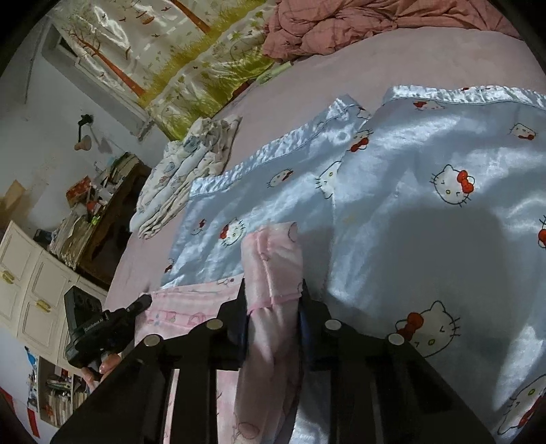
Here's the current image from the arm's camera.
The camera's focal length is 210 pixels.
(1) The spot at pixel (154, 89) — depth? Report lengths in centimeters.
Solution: Somewhere near 78.7 cm.
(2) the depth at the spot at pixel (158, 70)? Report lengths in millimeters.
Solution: Approximately 695 mm.
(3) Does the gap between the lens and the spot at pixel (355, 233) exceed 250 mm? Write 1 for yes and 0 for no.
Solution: 0
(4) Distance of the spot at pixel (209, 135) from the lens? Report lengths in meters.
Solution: Roughly 0.375 m.
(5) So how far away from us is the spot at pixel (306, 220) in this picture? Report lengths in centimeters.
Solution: Close to 15.7 cm.
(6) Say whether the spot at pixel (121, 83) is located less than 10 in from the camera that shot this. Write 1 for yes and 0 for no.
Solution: 0
